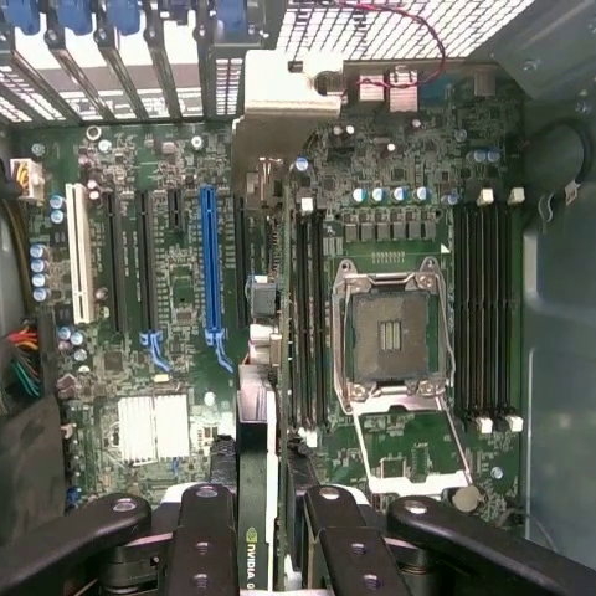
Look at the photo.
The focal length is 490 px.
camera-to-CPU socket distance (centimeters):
32.3
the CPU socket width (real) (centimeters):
7.7
